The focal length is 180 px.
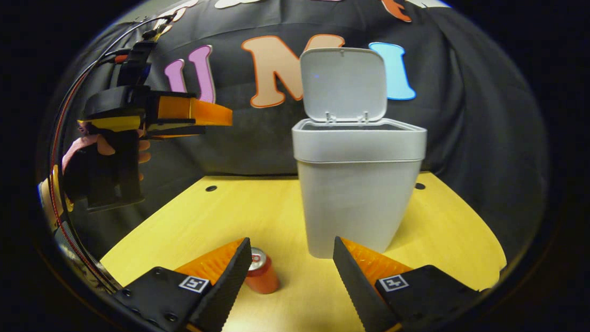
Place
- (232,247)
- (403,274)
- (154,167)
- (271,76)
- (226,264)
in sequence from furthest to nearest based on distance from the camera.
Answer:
1. (154,167)
2. (271,76)
3. (232,247)
4. (226,264)
5. (403,274)

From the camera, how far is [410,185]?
0.213 metres

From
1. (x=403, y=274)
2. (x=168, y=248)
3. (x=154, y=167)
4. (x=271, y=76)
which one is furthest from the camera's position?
(x=154, y=167)

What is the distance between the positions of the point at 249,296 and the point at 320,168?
298 millimetres

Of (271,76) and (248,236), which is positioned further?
(271,76)

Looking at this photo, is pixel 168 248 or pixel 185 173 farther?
pixel 185 173

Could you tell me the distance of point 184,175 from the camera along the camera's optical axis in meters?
0.702

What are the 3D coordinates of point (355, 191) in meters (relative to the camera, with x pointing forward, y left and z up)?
(0.230, -0.085, -0.041)

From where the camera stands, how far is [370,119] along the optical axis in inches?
13.87

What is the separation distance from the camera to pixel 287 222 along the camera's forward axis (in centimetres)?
44.6

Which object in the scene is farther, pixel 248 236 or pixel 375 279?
pixel 248 236

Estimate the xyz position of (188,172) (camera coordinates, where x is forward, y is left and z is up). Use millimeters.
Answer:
(708, 508, -32)

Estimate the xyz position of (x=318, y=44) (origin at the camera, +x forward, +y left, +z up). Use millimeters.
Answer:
(434, -81, 467)

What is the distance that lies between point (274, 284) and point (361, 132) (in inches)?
11.97

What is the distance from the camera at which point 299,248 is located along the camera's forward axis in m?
0.350

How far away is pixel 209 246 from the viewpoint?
13.88 inches

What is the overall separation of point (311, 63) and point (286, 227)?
1.484ft

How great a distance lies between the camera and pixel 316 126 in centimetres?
36.5

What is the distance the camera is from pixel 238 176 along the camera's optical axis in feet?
2.463

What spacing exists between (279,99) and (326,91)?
0.753ft

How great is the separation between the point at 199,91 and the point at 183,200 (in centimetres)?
47.0

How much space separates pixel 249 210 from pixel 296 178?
25.8 centimetres

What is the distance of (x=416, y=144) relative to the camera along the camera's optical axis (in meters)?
0.184
